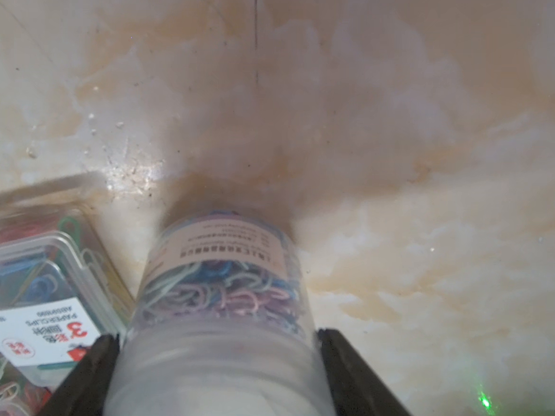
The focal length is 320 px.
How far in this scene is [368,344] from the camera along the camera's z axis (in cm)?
18.2

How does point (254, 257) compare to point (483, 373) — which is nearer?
point (254, 257)

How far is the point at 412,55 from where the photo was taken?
0.104 meters

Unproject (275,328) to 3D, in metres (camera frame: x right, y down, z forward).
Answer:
(-0.001, 0.027, 0.081)

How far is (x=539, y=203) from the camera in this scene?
5.62 inches

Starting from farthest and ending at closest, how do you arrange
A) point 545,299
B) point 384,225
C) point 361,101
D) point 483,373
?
1. point 483,373
2. point 545,299
3. point 384,225
4. point 361,101

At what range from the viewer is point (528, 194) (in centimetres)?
13.9

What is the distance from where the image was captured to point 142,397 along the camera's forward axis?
69 mm

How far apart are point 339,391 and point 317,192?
0.204 ft

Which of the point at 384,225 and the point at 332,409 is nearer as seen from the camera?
the point at 332,409

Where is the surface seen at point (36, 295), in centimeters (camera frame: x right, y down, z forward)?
(-9.0, 3.1, 10.7)

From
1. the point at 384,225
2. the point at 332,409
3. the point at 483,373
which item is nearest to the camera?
the point at 332,409

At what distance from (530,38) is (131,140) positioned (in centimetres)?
12.7

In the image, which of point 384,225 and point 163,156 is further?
point 384,225

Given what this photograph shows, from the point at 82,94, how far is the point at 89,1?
1.08 inches

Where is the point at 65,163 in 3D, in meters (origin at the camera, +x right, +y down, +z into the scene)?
(-0.079, -0.016, 0.106)

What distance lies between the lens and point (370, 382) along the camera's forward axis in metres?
0.083

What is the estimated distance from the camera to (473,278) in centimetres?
16.2

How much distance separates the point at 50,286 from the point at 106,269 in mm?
22

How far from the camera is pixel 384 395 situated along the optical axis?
3.11 inches

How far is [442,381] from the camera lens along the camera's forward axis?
0.672 feet

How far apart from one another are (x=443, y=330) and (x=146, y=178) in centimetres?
15.7

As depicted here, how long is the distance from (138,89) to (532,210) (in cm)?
15.3
